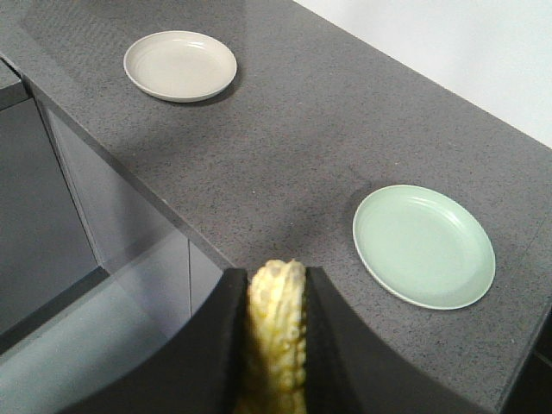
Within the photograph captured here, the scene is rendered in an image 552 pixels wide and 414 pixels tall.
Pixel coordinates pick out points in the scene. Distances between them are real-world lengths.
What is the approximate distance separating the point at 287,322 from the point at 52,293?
4.291ft

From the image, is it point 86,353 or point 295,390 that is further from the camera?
point 86,353

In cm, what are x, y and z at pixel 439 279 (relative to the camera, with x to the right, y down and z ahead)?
(21.3, 11.4, 57.7)

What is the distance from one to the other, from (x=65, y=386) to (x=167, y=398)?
1.361 meters

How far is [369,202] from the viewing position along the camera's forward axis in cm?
62.0

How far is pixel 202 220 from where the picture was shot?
0.590m

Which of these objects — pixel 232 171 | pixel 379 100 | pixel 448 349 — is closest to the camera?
pixel 448 349

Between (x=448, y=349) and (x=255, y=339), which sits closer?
(x=255, y=339)

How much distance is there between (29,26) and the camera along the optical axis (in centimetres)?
79.5

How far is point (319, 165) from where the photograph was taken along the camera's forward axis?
682 millimetres

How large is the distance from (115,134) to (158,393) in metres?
0.659

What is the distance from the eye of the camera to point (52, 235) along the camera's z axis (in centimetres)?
104.4

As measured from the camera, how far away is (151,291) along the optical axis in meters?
0.996

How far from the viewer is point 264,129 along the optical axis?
0.713m

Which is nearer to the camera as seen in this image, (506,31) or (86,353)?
(506,31)

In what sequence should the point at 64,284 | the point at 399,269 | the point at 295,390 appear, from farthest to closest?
1. the point at 64,284
2. the point at 399,269
3. the point at 295,390

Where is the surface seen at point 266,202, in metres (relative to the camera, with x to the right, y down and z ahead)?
(-0.020, 0.012, 0.622)

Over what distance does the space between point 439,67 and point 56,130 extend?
74.2cm

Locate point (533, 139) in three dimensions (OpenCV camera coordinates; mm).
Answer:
(469, -102, 804)

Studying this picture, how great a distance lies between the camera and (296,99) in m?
0.774

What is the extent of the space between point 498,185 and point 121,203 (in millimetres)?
647

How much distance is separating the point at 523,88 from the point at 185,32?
62.4cm

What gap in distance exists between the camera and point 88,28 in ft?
2.676
